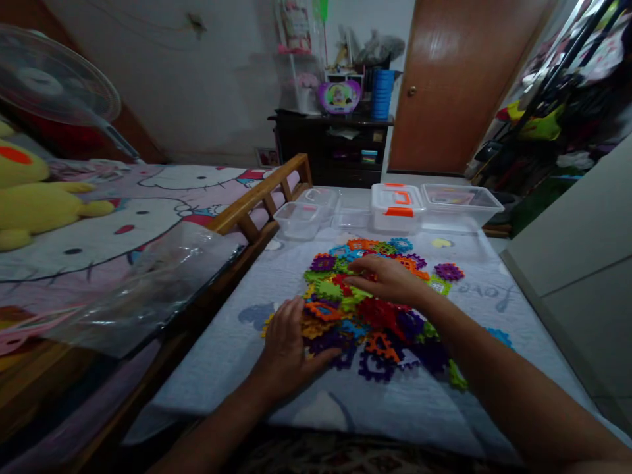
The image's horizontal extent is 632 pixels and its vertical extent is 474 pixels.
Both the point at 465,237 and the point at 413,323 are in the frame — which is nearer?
the point at 413,323

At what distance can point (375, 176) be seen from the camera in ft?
5.85

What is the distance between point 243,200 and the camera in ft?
2.07

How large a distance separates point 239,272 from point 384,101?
5.618ft

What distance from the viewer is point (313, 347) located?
0.33 meters

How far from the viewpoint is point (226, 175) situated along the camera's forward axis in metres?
1.14

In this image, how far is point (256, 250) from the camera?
0.71 m

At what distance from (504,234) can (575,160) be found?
688mm

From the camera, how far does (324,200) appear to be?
62.7 centimetres

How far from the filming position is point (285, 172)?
83.2 centimetres

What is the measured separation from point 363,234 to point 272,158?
2.39 metres

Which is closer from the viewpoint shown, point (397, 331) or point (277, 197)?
point (397, 331)

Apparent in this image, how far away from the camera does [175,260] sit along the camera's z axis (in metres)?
0.44

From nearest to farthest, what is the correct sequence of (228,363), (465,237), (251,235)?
(228,363) → (465,237) → (251,235)

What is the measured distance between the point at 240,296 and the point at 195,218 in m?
0.53

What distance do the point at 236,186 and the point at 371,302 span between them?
3.108 ft

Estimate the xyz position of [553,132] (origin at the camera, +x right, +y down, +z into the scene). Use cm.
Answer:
(142.1, -84.5, 94.0)

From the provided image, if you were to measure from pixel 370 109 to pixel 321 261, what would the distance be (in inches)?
71.46

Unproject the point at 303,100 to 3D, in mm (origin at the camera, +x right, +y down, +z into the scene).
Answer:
(-79, -1351, 1547)

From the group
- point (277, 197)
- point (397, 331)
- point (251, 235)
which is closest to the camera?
point (397, 331)

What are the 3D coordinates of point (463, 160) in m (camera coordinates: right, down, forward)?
(1.543, -1.082, 1.856)

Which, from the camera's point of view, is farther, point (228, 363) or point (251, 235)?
point (251, 235)

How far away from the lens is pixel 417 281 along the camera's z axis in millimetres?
255
